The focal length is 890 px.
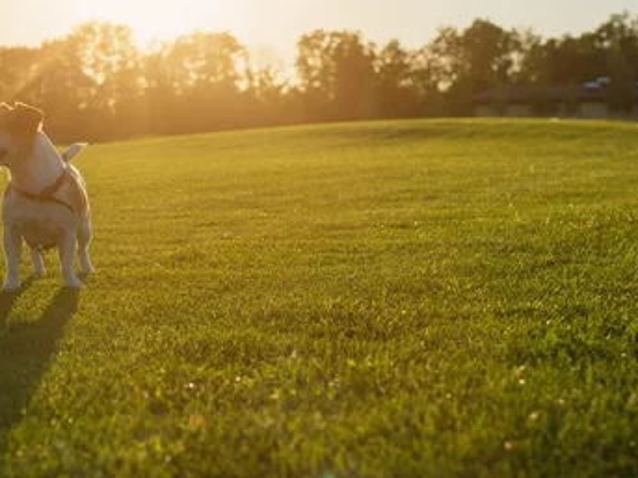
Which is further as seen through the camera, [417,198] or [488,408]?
[417,198]

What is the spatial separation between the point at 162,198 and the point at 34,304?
33.3 ft

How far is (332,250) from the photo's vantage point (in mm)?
10550

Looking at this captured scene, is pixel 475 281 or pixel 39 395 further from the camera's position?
pixel 475 281

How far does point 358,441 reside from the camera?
4.29 m

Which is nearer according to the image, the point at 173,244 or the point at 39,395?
the point at 39,395

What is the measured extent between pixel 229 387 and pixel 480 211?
932 cm

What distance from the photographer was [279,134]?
43.1 metres

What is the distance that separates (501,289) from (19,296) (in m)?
4.33

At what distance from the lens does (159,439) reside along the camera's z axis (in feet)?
14.0

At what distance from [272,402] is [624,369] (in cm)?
206

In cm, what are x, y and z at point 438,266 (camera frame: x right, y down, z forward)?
(118, 28, 904)

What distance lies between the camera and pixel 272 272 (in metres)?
9.05

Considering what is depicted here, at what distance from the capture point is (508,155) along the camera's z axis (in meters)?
29.5

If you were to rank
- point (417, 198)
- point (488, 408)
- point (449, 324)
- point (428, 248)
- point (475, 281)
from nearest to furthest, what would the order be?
point (488, 408) → point (449, 324) → point (475, 281) → point (428, 248) → point (417, 198)

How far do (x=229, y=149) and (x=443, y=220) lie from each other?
2610 centimetres

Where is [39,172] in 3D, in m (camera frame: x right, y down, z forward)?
(-2.55, -0.61, 7.95)

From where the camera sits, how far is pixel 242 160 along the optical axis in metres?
30.2

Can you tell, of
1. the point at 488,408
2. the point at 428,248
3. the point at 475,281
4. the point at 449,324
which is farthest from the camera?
the point at 428,248

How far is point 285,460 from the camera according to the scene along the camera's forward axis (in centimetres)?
407

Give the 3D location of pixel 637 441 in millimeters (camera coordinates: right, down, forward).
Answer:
(1445, 925, 4231)

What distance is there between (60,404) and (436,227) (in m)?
7.90

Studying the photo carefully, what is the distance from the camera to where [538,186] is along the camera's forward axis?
1783 centimetres
